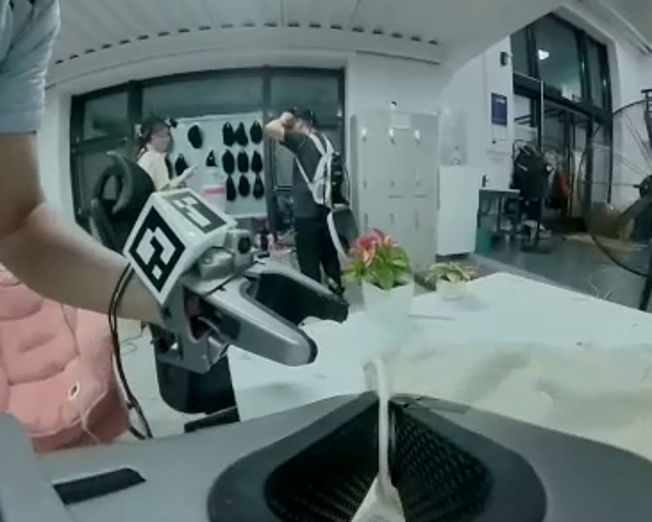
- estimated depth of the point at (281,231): 3.36 meters
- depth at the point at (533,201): 3.13 meters
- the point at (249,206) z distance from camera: 3.30 meters
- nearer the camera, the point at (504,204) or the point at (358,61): the point at (358,61)
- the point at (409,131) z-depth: 2.53 meters
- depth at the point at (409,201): 2.71 meters
